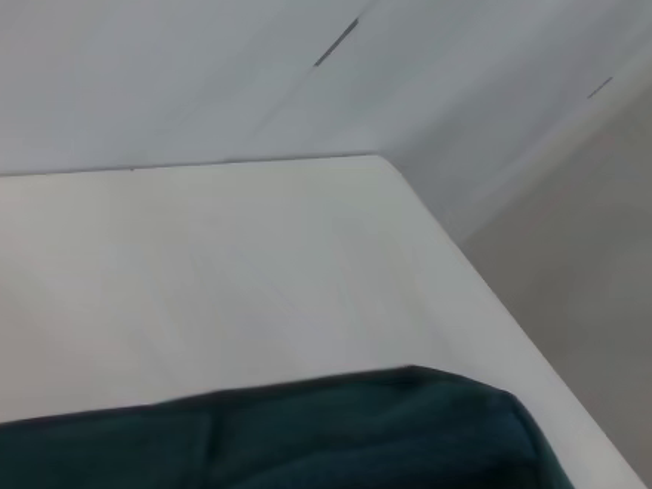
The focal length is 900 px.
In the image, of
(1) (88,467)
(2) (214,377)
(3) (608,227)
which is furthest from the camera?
(3) (608,227)

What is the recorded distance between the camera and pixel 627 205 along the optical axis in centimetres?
149.7

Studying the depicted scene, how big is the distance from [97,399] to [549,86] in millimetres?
722

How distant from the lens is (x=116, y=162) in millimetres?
555

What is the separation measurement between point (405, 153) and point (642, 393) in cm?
88.0

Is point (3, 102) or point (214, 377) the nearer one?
point (3, 102)

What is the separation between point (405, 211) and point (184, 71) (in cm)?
37.3

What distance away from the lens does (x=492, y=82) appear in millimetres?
868

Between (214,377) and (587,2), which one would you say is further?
(587,2)

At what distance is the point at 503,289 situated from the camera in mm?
1620

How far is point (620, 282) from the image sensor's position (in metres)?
1.53

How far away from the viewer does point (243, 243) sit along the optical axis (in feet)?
2.02

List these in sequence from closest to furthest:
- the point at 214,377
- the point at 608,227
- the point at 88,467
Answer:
the point at 88,467, the point at 214,377, the point at 608,227

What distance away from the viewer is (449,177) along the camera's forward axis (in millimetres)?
1112

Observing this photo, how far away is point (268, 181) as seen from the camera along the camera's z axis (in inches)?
27.28

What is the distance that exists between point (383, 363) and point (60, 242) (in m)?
0.26

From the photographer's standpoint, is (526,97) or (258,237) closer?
(258,237)

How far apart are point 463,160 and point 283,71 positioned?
542mm

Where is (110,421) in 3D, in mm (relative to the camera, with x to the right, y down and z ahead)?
(-102, 84, 429)

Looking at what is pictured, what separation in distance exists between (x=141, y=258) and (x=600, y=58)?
701mm

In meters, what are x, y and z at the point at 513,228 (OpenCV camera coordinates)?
(0.328, -0.027, 1.581)

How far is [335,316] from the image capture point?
25.36 inches

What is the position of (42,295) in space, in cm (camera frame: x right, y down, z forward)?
(-14.4, 2.6, 45.9)
